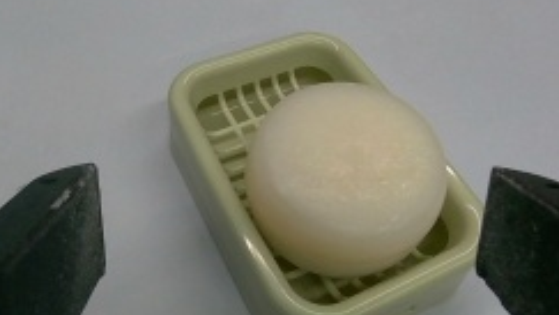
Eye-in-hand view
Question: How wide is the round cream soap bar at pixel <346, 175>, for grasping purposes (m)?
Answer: 0.064 m

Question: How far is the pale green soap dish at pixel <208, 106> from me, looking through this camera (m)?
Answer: 0.214 m

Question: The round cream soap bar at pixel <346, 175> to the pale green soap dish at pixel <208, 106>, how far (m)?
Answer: 0.079 m

